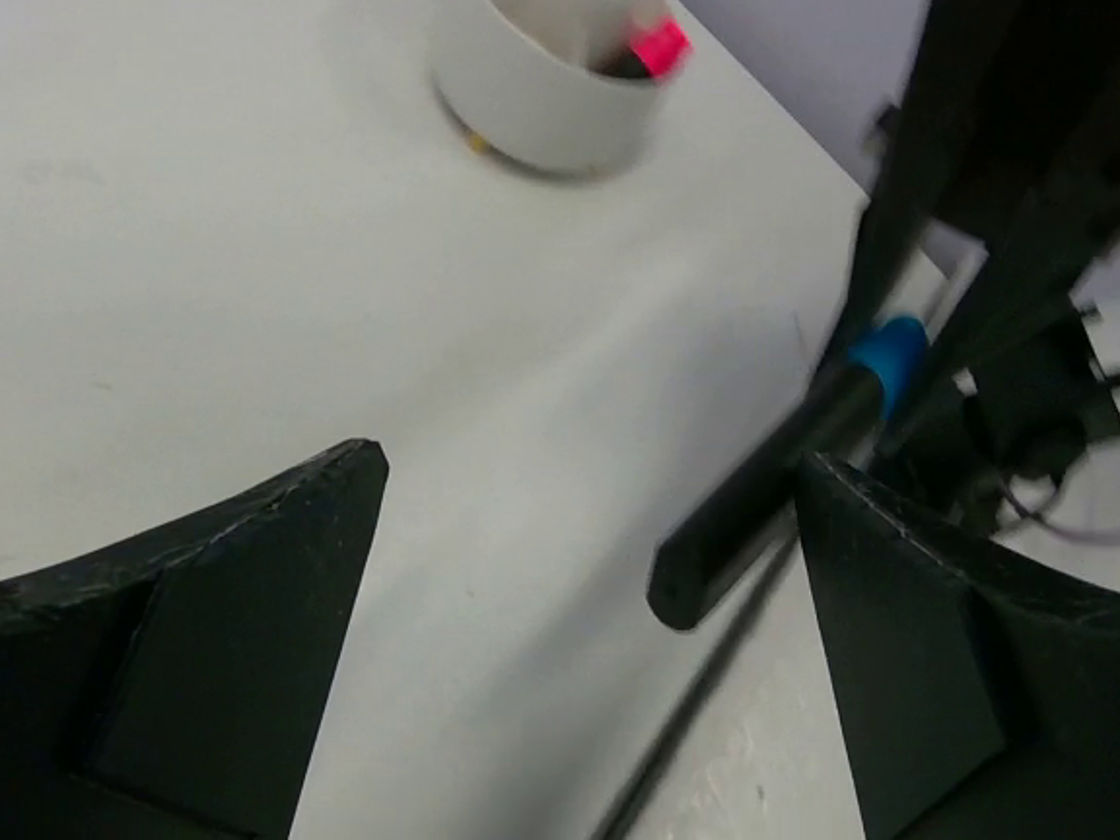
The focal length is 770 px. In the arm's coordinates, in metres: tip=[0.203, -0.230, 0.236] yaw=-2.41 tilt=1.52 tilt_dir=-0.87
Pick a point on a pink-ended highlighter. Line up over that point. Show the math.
Pink-ended highlighter: pixel (658, 49)
Spot straight below the gripper: (349, 698)
Gap right in the picture ≈ 0.087 m
Gap up in the picture ≈ 0.368 m
Picture right, in the arm's axes = (cos(yaw), sin(yaw)) = (cos(-2.41), sin(-2.41)) = (-0.744, -0.668)
Picture up, in the arm's axes = (-sin(yaw), cos(yaw)) = (0.668, -0.744)
Move = gap right × picture right + gap up × picture up = 0.087 × (-0.744, -0.668) + 0.368 × (0.668, -0.744) = (0.181, -0.332) m
Target = tip + move = (0.203, -0.230) + (0.181, -0.332) = (0.384, -0.562) m
Distance to move = √(0.181² + (-0.332)²) = 0.378 m
Already lined up (within 0.02 m)? 0.378 ≥ 0.02, so no
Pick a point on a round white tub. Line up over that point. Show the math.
Round white tub: pixel (547, 70)
Spot straight below the gripper: (349, 698)
Gap right in the picture ≈ 0.021 m
Gap up in the picture ≈ 0.313 m
Picture right, in the arm's axes = (cos(yaw), sin(yaw)) = (cos(-2.41), sin(-2.41)) = (-0.744, -0.668)
Picture up, in the arm's axes = (-sin(yaw), cos(yaw)) = (0.668, -0.744)
Move = gap right × picture right + gap up × picture up = 0.021 × (-0.744, -0.668) + 0.313 × (0.668, -0.744) = (0.193, -0.247) m
Target = tip + move = (0.203, -0.230) + (0.193, -0.247) = (0.396, -0.477) m
Distance to move = √(0.193² + (-0.247)²) = 0.313 m
Already lined up (within 0.02 m)? 0.313 ≥ 0.02, so no
